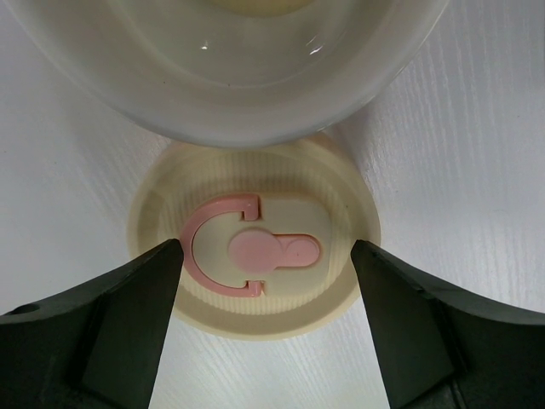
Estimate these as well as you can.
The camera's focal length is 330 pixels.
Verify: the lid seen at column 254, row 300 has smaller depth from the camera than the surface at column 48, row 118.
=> no
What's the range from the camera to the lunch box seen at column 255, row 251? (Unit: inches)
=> 6.0 inches
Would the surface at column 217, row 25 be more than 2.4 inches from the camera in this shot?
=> yes
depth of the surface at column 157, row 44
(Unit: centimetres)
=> 11.6 centimetres
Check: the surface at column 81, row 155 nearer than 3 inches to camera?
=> no
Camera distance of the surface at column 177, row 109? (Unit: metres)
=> 0.087 metres
